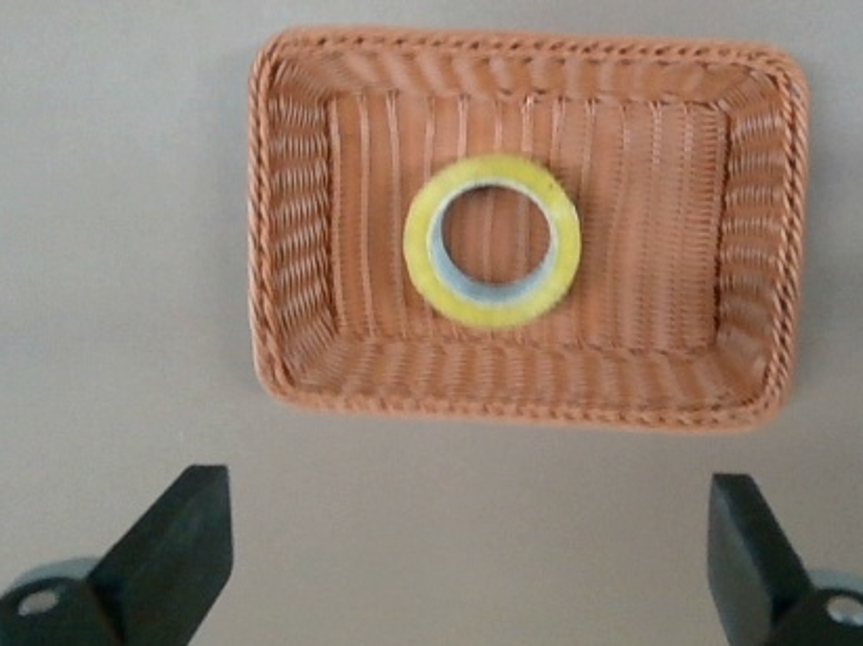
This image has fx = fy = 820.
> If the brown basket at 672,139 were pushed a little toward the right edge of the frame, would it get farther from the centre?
yes
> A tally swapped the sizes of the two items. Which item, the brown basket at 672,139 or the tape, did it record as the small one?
the brown basket
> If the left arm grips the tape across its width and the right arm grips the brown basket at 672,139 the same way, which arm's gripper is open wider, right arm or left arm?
right arm
